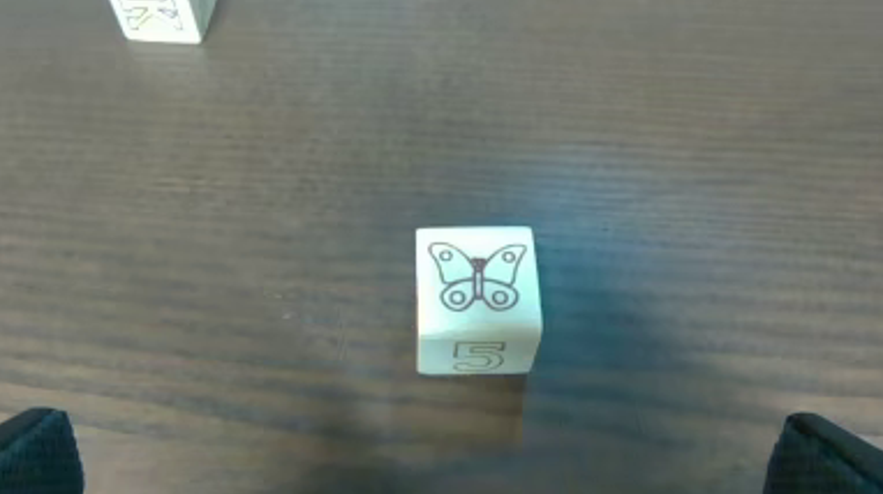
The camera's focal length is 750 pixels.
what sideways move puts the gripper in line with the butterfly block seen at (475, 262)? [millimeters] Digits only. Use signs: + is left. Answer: -15
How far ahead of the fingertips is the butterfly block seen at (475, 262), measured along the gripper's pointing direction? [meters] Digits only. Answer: 0.088
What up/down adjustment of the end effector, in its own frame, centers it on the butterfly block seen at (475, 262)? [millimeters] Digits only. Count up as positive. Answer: -26
